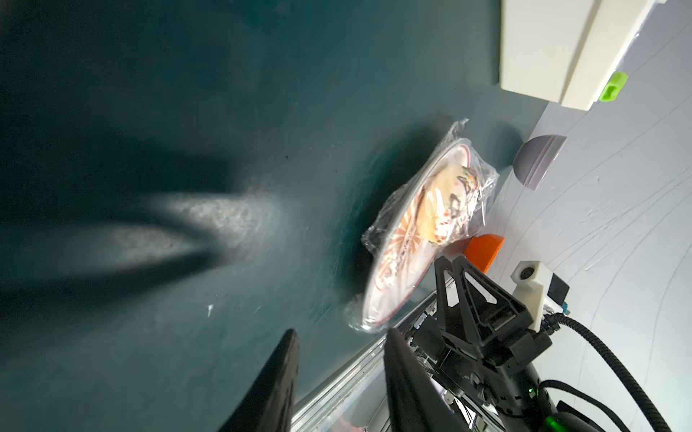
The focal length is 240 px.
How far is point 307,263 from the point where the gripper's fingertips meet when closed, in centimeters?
5.5

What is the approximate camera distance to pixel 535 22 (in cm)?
16.7

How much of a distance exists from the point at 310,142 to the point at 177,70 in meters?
0.051

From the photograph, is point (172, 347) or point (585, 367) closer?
point (172, 347)

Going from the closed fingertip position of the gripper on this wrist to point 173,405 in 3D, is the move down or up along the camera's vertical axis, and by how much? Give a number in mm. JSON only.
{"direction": "down", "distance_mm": 36}

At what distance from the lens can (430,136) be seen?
0.182 metres

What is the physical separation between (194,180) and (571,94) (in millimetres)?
280

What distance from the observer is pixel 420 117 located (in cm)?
16.0

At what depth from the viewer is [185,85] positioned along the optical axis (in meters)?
0.065

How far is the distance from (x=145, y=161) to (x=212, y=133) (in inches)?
0.74

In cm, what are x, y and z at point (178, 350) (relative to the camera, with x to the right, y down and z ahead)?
(-7.0, 5.5, 10.2)

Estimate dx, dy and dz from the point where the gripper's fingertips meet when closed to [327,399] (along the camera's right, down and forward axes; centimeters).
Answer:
(-1.9, 16.3, 19.7)

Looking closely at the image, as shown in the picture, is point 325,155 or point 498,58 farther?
point 498,58

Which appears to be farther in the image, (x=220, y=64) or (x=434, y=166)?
(x=434, y=166)

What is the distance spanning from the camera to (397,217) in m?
0.152

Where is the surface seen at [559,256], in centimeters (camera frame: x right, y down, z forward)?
(52.5, 10.4, 58.6)

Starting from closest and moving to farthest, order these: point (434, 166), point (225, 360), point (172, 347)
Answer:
point (172, 347)
point (225, 360)
point (434, 166)

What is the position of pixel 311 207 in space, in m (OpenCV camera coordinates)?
(-0.016, -0.002, 0.122)

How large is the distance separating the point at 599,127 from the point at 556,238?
24.7 centimetres

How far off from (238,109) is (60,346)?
84mm

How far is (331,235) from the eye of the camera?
146mm

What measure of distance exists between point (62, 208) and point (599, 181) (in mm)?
805

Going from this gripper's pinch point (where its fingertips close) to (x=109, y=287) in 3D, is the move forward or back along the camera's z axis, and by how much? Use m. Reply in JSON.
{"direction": "back", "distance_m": 0.022}

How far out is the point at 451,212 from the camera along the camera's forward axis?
18.1cm

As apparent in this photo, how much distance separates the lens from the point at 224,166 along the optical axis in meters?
0.082

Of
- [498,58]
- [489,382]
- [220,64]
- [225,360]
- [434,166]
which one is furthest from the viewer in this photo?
[489,382]

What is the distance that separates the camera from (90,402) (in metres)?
0.085
